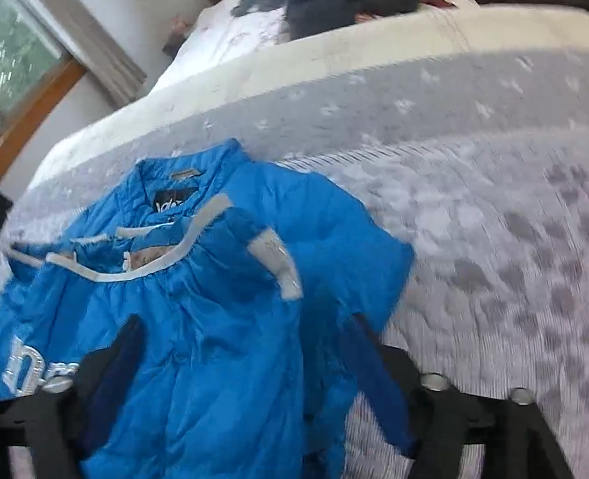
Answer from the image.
Which has more distance from the camera: pixel (168, 412) or pixel (500, 123)?
Pixel (500, 123) is further away.
Quick sanity check: the bright blue padded jacket located at (203, 348) more than 0.1 m out from the camera? Reply YES or NO.
YES.
Please compare pixel (443, 150) and pixel (360, 243) and say which is nearer to the camera.
Pixel (360, 243) is nearer the lens.
For the log: distance between pixel (500, 123) and the bright blue padded jacket located at (203, 348) in meters?
Just about 0.327 m.
Pixel (0, 220) to pixel (288, 365), how far in meters?
Somewhere around 1.491 m.
Say the depth of pixel (0, 220). Give it in meters.
The camera is 0.989 m from pixel (0, 220).
please estimate depth for pixel (288, 365)
Give it in meters.
Estimated at 0.180 m.
At what distance from the camera does pixel (411, 400) appear in meters?
The camera is 0.073 m from pixel (411, 400).
